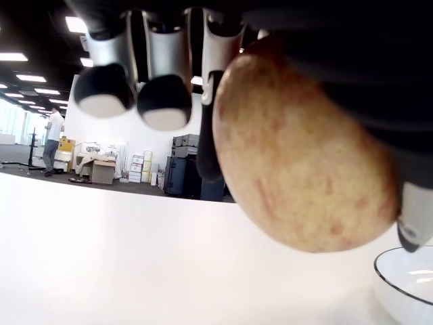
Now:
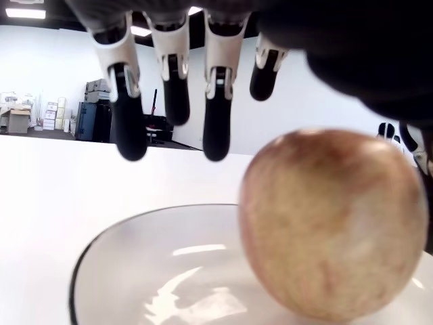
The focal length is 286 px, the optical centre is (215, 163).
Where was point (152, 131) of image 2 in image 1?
hidden
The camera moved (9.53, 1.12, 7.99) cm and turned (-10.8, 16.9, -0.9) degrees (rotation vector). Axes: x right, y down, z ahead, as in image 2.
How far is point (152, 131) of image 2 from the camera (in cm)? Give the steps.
In image 1: hidden, so can't triangulate
Depth by eye ≈ 574.4 cm
